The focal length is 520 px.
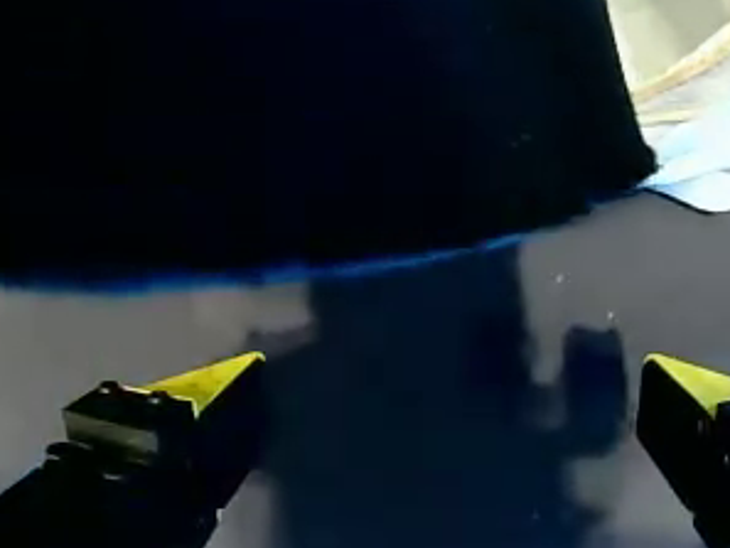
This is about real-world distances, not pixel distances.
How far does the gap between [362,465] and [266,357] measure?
4.8cm

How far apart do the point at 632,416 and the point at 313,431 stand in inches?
4.26

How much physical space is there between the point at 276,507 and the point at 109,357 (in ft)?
0.262

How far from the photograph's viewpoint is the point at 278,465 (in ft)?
0.559

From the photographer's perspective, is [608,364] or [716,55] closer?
[716,55]

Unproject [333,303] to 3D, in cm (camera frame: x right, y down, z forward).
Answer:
(-1.1, 1.0, 17.2)

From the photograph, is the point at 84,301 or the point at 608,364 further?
the point at 84,301

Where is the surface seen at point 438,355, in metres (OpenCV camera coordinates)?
(0.023, 0.027, 0.168)

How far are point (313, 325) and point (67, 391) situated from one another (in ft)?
0.354

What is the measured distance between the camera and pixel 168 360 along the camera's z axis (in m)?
0.177

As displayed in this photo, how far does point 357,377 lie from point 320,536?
0.062 m

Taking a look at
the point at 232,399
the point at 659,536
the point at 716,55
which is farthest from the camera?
the point at 659,536

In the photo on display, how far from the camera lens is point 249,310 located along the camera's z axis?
17.5cm

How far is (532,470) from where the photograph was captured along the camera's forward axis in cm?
16.2

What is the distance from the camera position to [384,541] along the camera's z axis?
0.165 metres

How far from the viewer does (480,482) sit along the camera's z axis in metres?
0.164

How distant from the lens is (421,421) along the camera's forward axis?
167 millimetres

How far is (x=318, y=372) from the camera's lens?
0.562 feet

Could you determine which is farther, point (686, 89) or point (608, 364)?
point (608, 364)

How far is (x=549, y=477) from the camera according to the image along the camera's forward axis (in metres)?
0.161

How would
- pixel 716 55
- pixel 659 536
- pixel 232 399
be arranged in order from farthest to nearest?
1. pixel 659 536
2. pixel 232 399
3. pixel 716 55

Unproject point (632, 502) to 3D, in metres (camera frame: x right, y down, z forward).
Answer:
(0.090, 0.088, 0.157)

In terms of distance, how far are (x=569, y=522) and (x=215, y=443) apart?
0.432 ft
